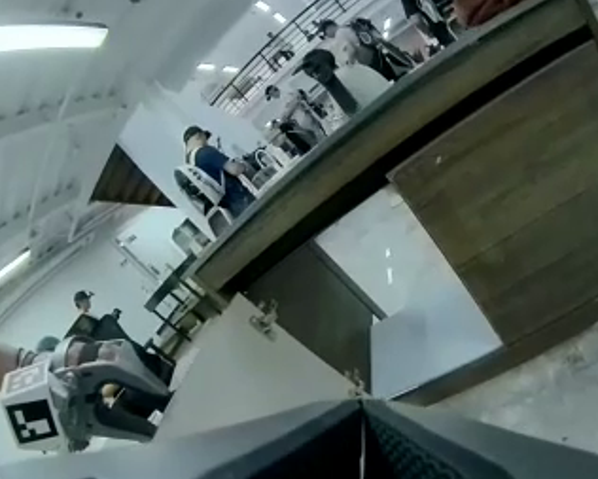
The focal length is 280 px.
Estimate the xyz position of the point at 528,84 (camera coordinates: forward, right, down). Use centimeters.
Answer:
(28.2, 29.1, -22.0)

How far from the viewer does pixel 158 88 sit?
10.922 feet

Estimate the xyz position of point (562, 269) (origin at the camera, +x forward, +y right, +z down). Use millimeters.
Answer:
(377, 471, 47)

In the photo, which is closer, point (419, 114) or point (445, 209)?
point (419, 114)

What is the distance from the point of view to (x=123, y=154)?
4.027 metres

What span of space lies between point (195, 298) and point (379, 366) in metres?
3.683

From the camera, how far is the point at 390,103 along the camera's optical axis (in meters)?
0.346

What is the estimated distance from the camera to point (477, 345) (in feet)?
1.778

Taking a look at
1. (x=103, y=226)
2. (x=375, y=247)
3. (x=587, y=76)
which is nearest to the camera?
(x=587, y=76)

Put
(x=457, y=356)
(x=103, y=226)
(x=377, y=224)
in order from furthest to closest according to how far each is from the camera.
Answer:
(x=103, y=226) > (x=377, y=224) > (x=457, y=356)

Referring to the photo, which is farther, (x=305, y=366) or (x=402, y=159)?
(x=305, y=366)

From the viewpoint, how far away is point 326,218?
45.1 centimetres

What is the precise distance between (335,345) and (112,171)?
4.739 metres

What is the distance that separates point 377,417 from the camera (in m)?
0.087

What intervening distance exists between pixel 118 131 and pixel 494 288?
4432 millimetres

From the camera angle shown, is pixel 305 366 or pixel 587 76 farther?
pixel 305 366

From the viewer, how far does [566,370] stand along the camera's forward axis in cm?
47.1

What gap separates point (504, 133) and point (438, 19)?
7.105ft

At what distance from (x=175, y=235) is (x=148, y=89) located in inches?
88.68

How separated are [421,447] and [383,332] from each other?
33.29 inches

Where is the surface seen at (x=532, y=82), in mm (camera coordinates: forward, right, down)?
(279, 297, -223)

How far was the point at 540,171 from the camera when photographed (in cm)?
32.5

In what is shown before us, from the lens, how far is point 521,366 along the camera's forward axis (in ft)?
1.917
